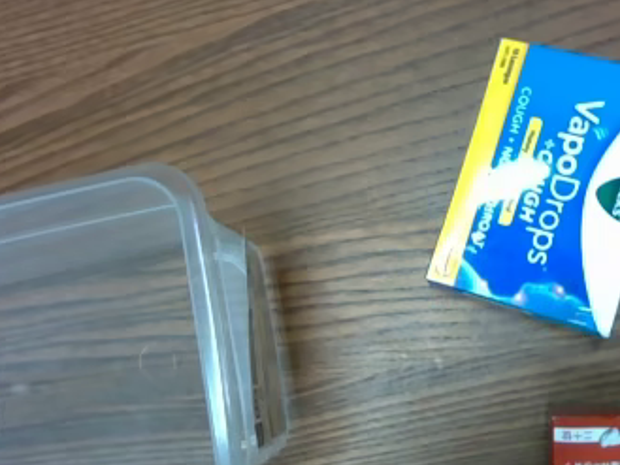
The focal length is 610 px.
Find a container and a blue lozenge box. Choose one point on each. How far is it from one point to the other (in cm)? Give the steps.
Container: at (51, 315), depth ≈ 33.5 cm
Blue lozenge box: at (579, 110), depth ≈ 25.9 cm
Gap across the image ≈ 27.7 cm
Depth gap = 33.5 - 25.9 = 7.6 cm
Total distance = sqrt(gap across the image^2 + depth gap^2) = sqrt(27.7^2 + 7.6^2) = 28.7 cm
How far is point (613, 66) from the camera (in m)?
0.257
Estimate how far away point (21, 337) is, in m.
0.338
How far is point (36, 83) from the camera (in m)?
0.343
